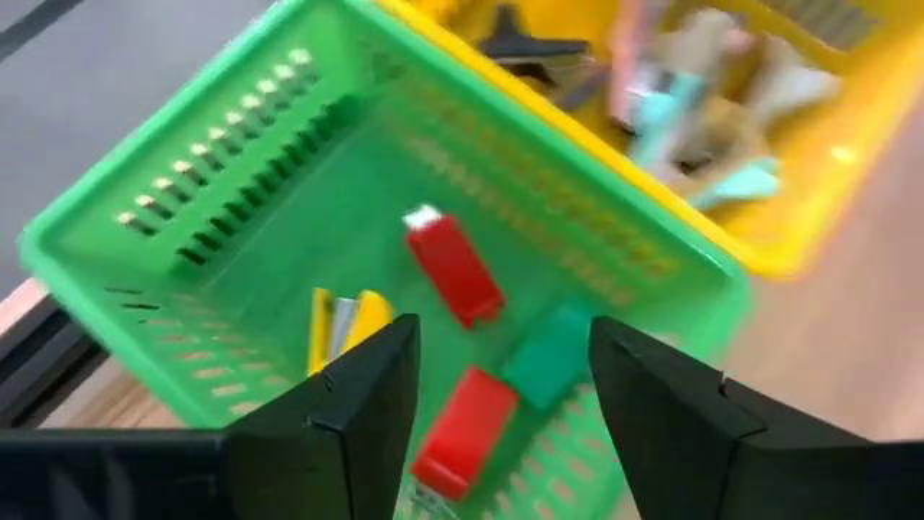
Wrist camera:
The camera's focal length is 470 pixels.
Q1. Suppose the image is mirrored so that its left and right trade places. Is the green basket at (218, 204) then on the left or right side? Format: JSON
A1. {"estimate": "right"}

Q2. Swinging the camera right or left: which one points it more away from the green basket at (218, 204)? Format: JSON
A2. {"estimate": "right"}

